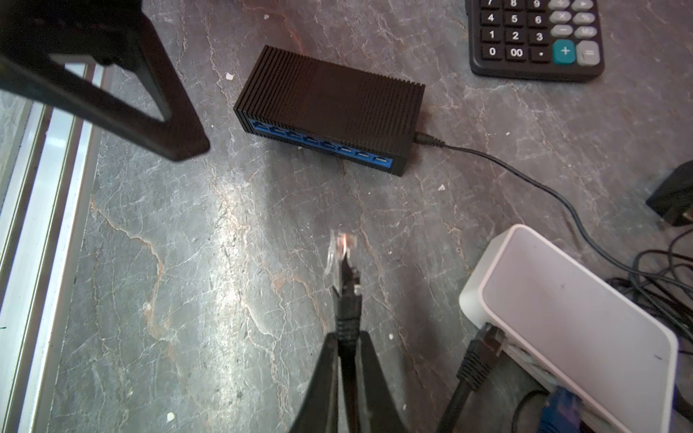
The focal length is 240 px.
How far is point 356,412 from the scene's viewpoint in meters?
0.060

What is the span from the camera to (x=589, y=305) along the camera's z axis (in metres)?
0.146

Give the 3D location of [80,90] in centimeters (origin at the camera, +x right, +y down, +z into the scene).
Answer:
(-8.0, -3.4, 7.4)

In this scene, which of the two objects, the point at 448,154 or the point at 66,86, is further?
the point at 448,154

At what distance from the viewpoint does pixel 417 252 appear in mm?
183

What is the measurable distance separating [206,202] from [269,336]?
0.357ft

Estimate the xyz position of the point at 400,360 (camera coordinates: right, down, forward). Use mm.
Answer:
(39, 94, 162)

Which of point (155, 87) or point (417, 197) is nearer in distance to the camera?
point (155, 87)

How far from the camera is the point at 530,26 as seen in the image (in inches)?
8.83

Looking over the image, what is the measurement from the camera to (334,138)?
7.21 inches

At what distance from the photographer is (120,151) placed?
0.210 metres

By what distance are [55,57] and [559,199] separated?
0.300 m

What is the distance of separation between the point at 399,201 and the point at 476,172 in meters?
0.071

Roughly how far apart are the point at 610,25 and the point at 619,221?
8.10 inches

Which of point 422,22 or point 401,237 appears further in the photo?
point 422,22

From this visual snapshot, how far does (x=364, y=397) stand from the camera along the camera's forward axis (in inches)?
2.47

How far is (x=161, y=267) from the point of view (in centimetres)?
18.1

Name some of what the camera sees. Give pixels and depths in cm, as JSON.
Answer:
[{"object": "switch", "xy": [329, 108], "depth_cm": 19.1}, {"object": "white box", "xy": [563, 318], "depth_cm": 14.3}]
